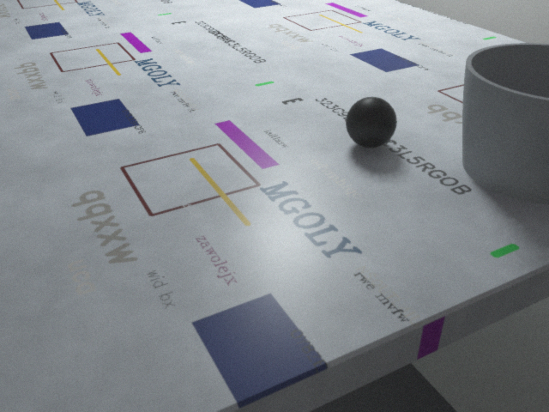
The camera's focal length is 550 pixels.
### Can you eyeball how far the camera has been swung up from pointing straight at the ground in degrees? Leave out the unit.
57

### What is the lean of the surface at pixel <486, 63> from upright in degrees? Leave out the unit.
5

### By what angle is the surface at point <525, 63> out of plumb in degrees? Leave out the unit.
6

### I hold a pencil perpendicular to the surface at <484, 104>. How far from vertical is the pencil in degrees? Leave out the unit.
84

